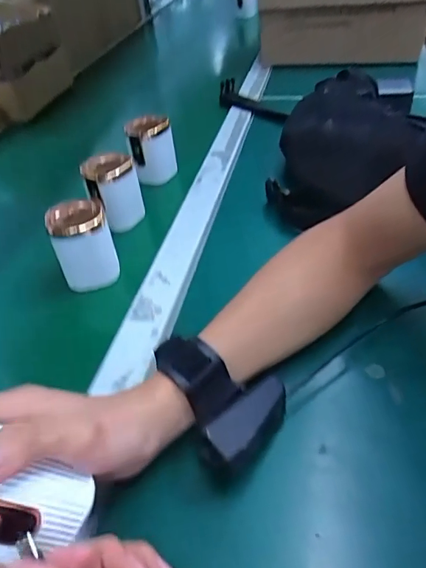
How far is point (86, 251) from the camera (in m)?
0.419
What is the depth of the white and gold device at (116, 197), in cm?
52.4
